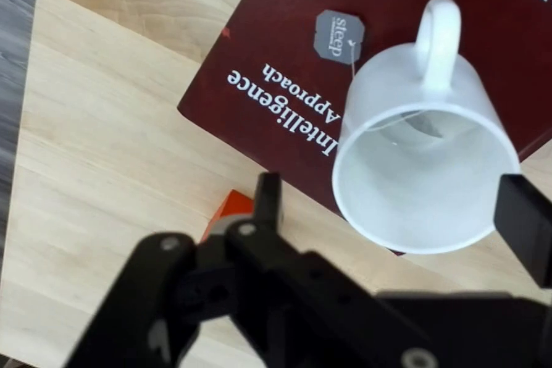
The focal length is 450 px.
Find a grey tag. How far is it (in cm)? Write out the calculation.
Position in the image: (338, 26)
Edges: (333, 60), (343, 13)
Apparent size = sqrt((343 - 333)^2 + (60 - 13)^2) = 48 px
True size ≈ 2.7 cm
Distance = focal length * true size / apparent size = 450 * 2.7 / 48 = 25.3 cm
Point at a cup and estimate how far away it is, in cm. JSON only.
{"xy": [426, 152], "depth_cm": 26.4}
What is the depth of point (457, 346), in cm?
8.3
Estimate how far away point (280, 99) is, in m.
0.280
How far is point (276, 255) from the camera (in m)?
0.104
